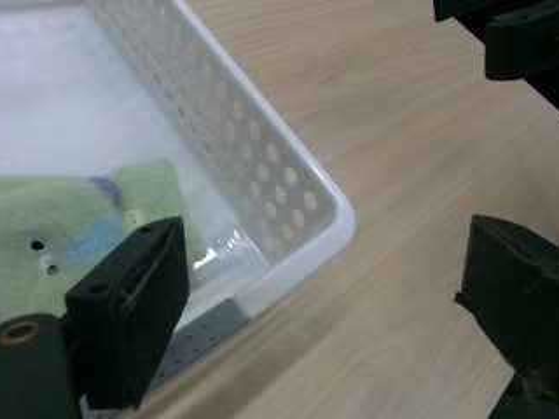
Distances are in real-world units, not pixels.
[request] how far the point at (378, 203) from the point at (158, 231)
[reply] 215 millimetres.
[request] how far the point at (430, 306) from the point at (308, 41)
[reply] 264 millimetres.
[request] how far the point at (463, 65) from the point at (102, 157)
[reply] 396 millimetres.
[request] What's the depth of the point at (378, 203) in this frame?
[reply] 277 millimetres.
